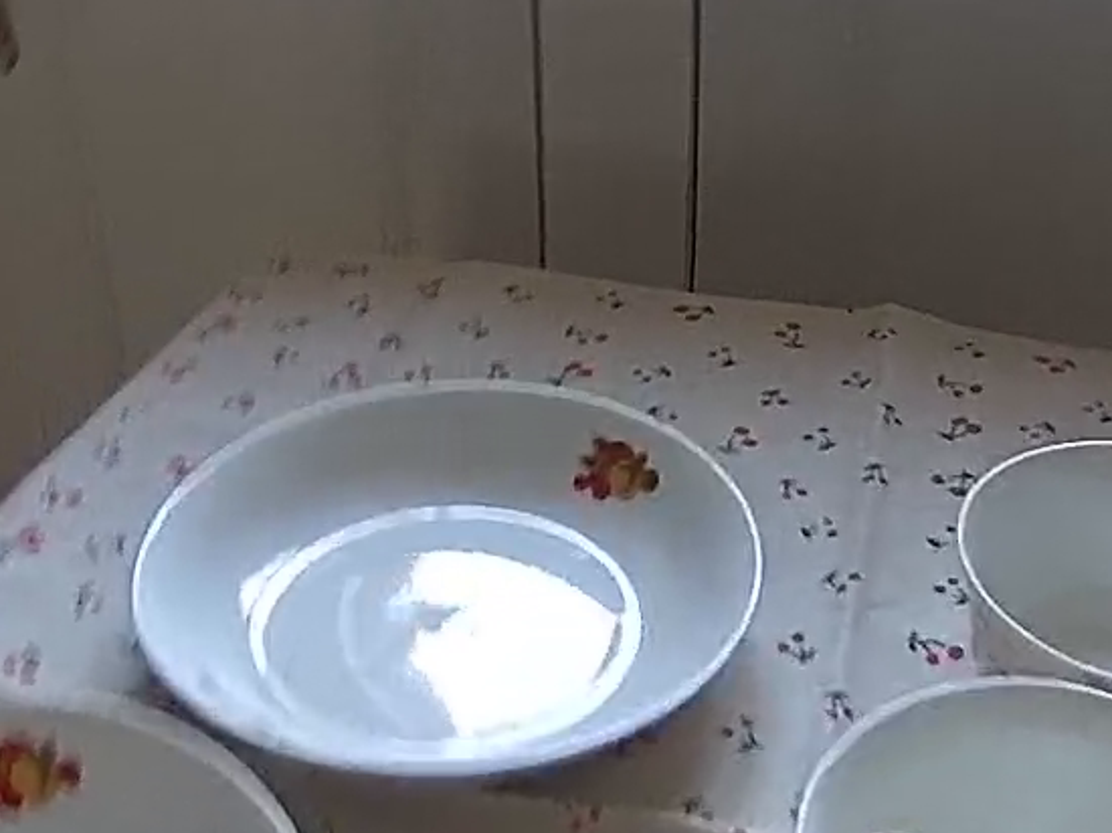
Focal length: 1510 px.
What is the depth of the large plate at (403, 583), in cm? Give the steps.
Real size ≈ 18.0 cm
Edges: (136, 580), (759, 580)
Apparent size = 759 - 136 = 623 px
Depth = focal length × real size / apparent size = 1510 × 18.0 / 623 = 43.6 cm
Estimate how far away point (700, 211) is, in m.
0.802
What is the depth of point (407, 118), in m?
0.834
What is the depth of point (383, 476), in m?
0.500
